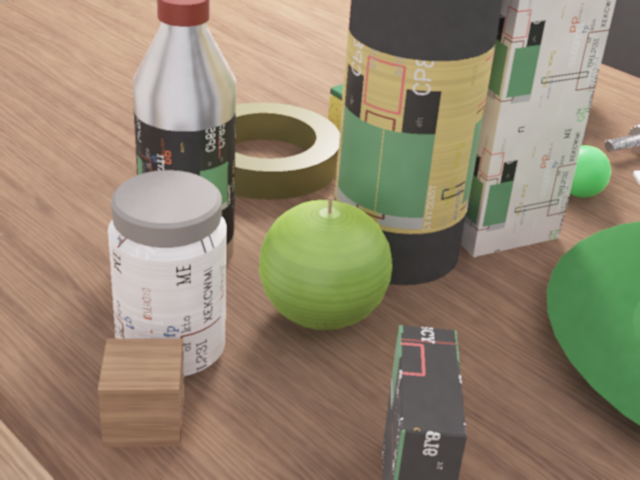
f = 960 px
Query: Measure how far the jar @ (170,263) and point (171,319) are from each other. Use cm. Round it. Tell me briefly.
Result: Just about 4 cm.
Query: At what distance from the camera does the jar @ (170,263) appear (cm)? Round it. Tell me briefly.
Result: Roughly 48 cm.
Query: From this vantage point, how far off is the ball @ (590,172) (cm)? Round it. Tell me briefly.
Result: Depth: 71 cm.
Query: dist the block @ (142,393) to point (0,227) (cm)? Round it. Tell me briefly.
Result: I get 24 cm.
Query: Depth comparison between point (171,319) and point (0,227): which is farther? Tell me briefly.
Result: It would be point (0,227).
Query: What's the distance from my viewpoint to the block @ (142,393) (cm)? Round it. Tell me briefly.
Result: That's 47 cm.
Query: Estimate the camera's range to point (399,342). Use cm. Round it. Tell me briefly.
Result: Estimated at 45 cm.
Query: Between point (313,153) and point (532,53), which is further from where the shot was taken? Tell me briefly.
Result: Point (313,153) is further.
